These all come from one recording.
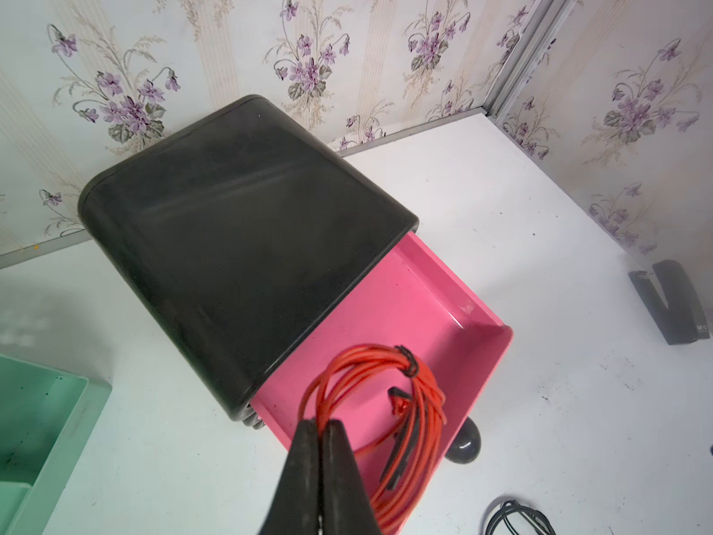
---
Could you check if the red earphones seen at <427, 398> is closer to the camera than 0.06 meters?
no

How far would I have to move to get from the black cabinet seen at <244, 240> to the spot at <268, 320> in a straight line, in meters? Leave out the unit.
0.056

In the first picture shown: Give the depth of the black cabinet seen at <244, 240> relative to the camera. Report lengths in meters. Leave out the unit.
0.198

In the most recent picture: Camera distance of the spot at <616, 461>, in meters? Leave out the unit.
0.369

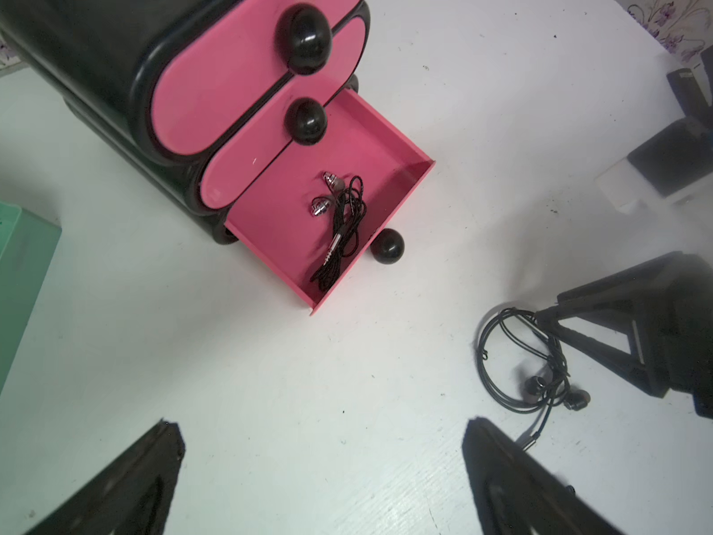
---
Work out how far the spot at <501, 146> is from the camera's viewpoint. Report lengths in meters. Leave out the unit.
0.353

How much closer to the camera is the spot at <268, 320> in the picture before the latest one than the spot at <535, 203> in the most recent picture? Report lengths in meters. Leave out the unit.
0.163

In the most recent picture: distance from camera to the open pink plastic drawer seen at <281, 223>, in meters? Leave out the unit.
0.282

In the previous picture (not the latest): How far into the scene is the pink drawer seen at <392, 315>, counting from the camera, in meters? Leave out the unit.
0.254

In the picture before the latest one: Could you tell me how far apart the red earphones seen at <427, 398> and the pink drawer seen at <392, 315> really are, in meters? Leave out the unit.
0.142

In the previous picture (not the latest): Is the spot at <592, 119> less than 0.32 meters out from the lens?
no

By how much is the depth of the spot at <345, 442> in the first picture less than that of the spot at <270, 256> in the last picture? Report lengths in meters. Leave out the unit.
0.189

